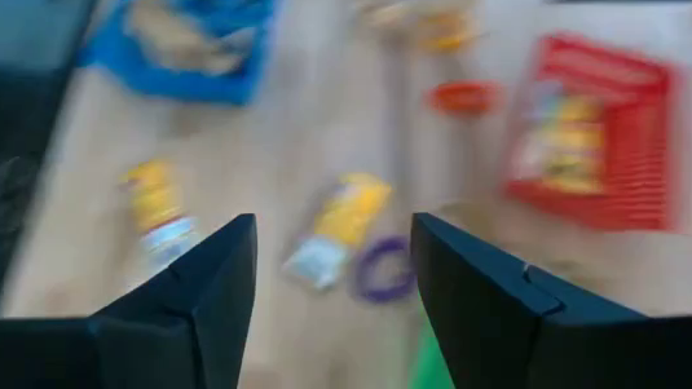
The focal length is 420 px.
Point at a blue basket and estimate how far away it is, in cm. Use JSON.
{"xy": [110, 51], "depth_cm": 38.9}
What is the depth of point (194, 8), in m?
0.419
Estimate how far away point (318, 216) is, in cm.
35.6
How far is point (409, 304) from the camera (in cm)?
32.3
